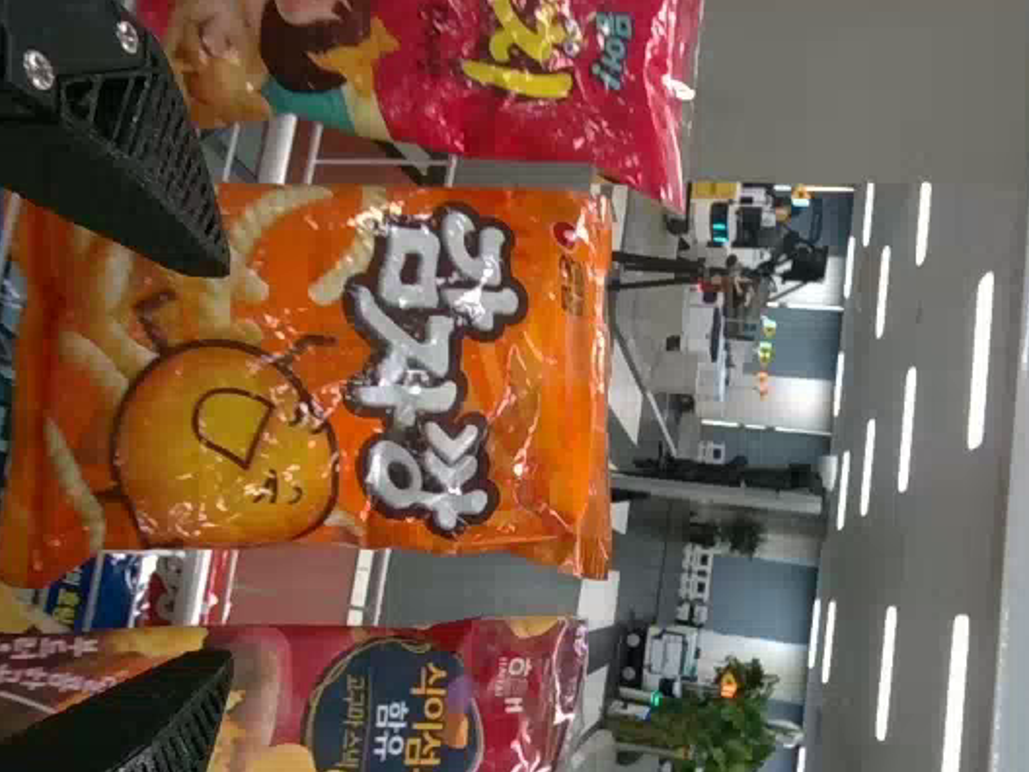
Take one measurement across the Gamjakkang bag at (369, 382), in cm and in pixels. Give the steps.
Physical size ≈ 21.5 cm
Edges: (17, 385), (609, 381)
Size in the image = sqrt((609 - 17)^2 + (385 - 381)^2) = 592 px
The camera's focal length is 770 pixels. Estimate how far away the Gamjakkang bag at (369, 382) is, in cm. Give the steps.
Depth = focal length * physical size / size in the image = 770 * 21.5 / 592 = 28.0 cm
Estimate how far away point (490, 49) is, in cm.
28.4
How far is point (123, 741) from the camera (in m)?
0.11
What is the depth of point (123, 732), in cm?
11.5
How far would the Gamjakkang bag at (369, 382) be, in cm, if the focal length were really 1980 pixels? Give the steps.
Depth = focal length * physical size / size in the image = 1980 * 21.5 / 592 = 71.9 cm
